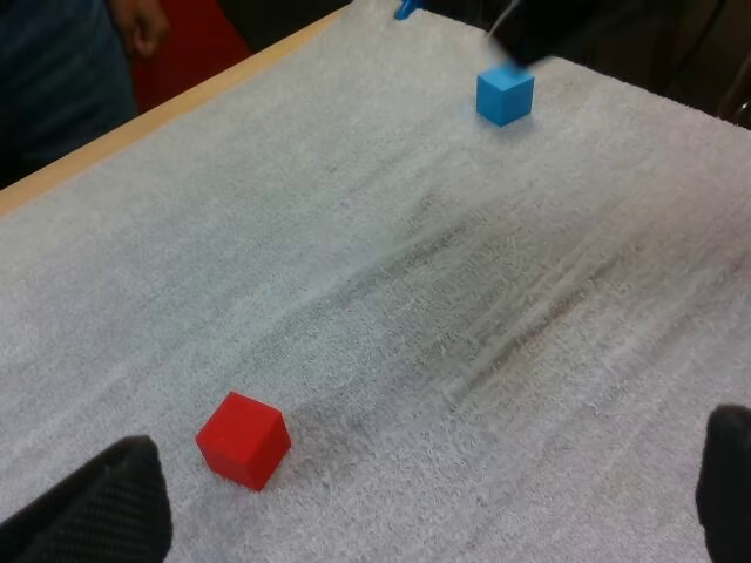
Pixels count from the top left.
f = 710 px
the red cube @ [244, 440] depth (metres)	0.436
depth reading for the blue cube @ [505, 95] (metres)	0.681
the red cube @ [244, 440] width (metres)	0.053
